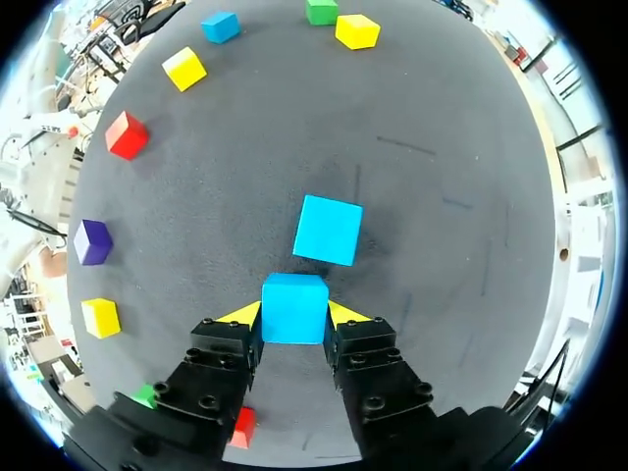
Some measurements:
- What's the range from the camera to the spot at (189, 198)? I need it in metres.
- about 0.133 m
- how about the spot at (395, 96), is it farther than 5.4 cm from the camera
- yes
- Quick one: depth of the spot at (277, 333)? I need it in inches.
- about 3.5 in
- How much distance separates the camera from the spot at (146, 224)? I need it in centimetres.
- about 13.4 cm
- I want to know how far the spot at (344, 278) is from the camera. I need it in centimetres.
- about 12.6 cm
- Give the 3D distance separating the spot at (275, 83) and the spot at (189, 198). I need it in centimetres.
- about 11.3 cm
